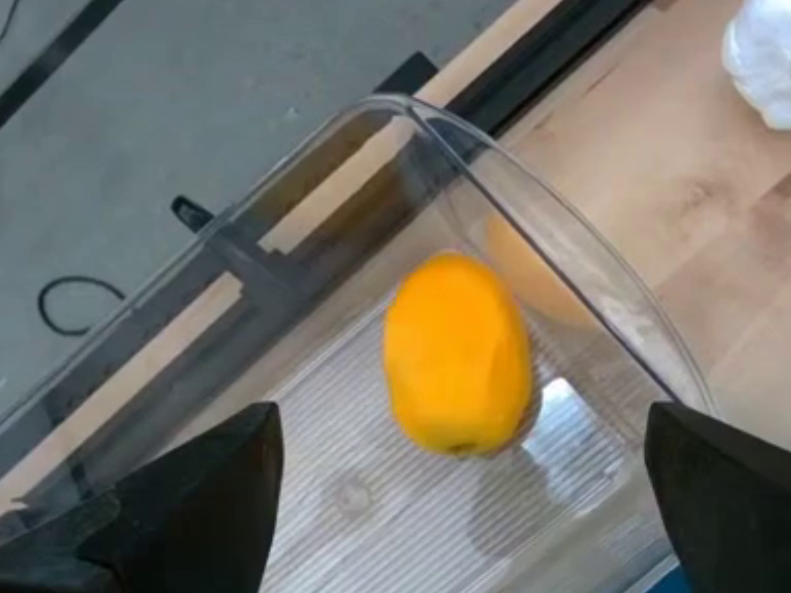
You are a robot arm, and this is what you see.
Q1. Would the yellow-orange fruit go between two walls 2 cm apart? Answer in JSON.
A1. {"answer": false}

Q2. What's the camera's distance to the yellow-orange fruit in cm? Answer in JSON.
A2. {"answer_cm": 22.8}

